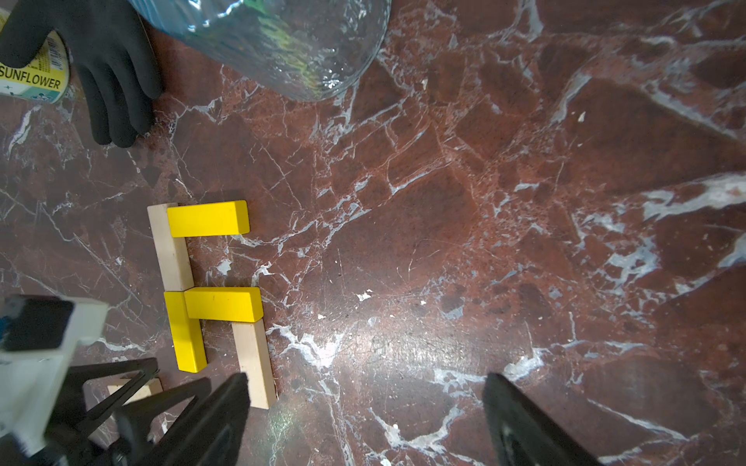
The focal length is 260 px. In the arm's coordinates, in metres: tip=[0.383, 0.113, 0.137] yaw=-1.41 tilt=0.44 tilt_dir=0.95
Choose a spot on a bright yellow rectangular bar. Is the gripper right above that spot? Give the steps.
Bright yellow rectangular bar: pixel (185, 327)
Spot straight below the gripper: (417, 274)
Offset right in the image ≈ -0.253 m
Offset up in the image ≈ -0.081 m
Image right, in the arm's axes = (cos(yaw), sin(yaw)) = (cos(-1.41), sin(-1.41)) = (0.160, -0.987)
Image up, in the arm's axes = (-sin(yaw), cos(yaw)) = (0.987, 0.160)
Move = offset right * image right + offset up * image up = -0.253 * (0.160, -0.987) + (-0.081) * (0.987, 0.160) = (-0.120, 0.237) m
Goal = tip + move = (0.383, 0.113) + (-0.120, 0.237) = (0.263, 0.350) m
Length of the move = sqrt((-0.120)^2 + 0.237^2) = 0.266 m
Lined up (within 0.02 m)? 0.266 >= 0.02, so no
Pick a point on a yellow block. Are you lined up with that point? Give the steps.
Yellow block: pixel (216, 219)
Spot straight below the gripper: (417, 274)
Offset right in the image ≈ -0.193 m
Offset up in the image ≈ 0.036 m
Image right, in the arm's axes = (cos(yaw), sin(yaw)) = (cos(-1.41), sin(-1.41)) = (0.160, -0.987)
Image up, in the arm's axes = (-sin(yaw), cos(yaw)) = (0.987, 0.160)
Move = offset right * image right + offset up * image up = -0.193 * (0.160, -0.987) + 0.036 * (0.987, 0.160) = (0.005, 0.196) m
Goal = tip + move = (0.383, 0.113) + (0.005, 0.196) = (0.388, 0.309) m
Length of the move = sqrt(0.005^2 + 0.196^2) = 0.196 m
Lined up (within 0.02 m)? 0.196 >= 0.02, so no
